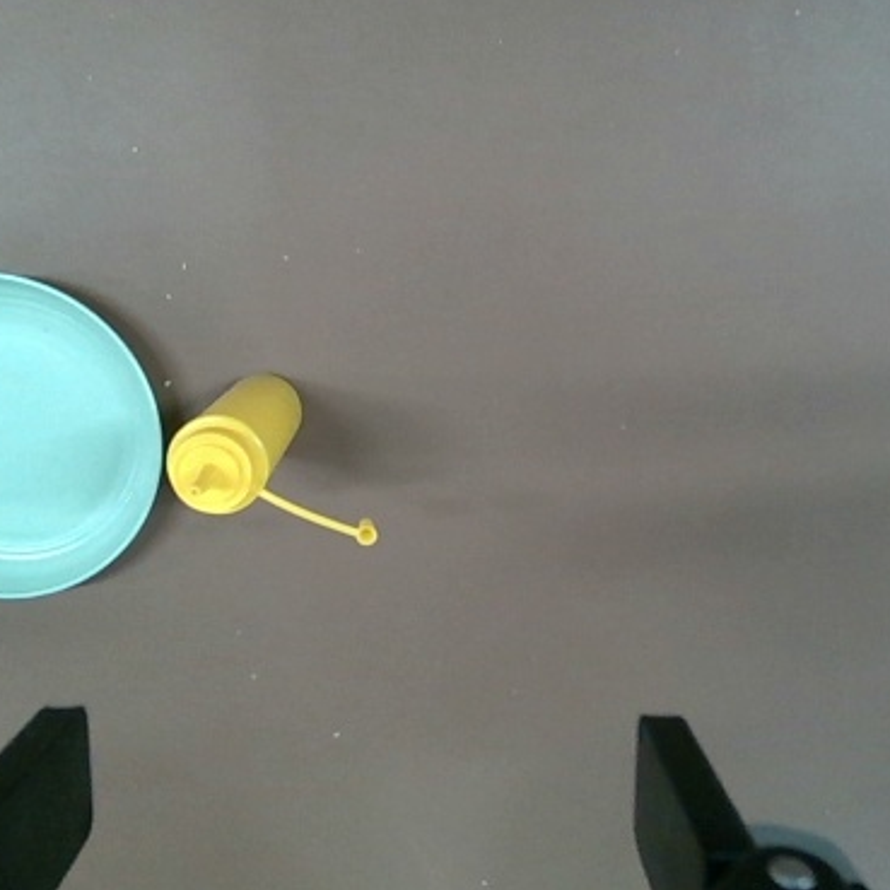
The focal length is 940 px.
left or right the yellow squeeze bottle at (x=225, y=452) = left
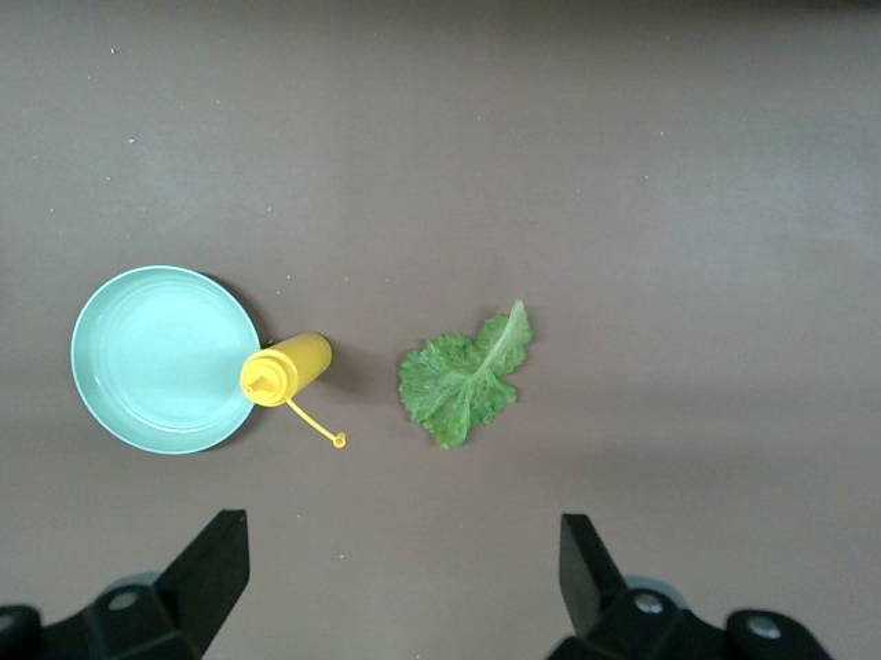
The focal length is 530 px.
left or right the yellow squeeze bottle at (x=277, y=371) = left
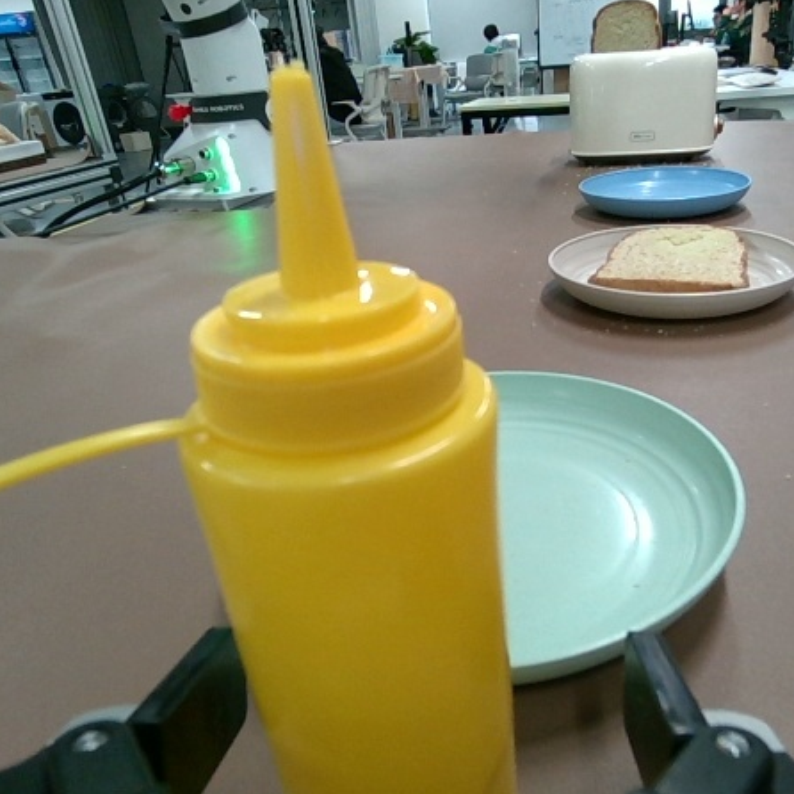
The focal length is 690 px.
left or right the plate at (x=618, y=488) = right
